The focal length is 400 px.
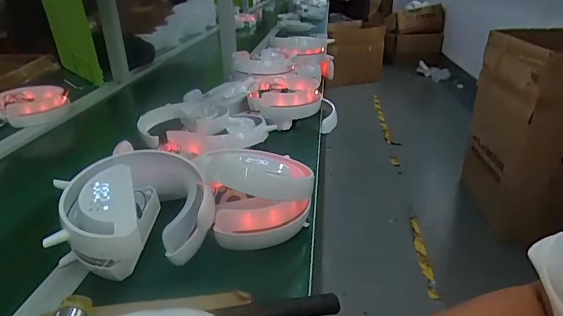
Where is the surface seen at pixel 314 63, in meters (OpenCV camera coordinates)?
(0.092, -0.264, 1.126)

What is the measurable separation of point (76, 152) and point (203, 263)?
747 millimetres

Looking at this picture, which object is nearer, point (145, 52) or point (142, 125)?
point (142, 125)

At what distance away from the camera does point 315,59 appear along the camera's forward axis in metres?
1.133

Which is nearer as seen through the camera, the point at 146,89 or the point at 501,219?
the point at 146,89

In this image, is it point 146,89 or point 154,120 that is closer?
point 154,120

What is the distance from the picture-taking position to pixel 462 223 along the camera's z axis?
1588mm

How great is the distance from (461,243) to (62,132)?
1401 millimetres

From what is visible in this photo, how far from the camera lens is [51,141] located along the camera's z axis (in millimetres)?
964

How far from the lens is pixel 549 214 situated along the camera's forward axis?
4.849 feet

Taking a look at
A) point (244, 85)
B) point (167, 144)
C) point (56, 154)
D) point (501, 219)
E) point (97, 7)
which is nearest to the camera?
point (167, 144)

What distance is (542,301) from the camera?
346 millimetres

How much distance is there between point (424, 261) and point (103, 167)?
131.0 cm

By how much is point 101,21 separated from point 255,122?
0.754 meters

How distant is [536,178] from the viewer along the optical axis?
1.480 m

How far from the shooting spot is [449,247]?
1.523 meters

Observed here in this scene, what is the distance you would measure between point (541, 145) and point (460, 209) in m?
0.379

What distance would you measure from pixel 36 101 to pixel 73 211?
0.671m

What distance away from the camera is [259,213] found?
0.457 meters

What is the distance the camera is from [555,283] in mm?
301

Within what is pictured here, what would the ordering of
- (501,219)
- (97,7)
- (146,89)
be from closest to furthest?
(97,7) < (146,89) < (501,219)

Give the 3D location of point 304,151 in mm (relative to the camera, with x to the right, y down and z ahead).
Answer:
(50, -15, 895)

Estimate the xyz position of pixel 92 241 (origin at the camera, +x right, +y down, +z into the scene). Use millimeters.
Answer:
(-187, 83, 398)
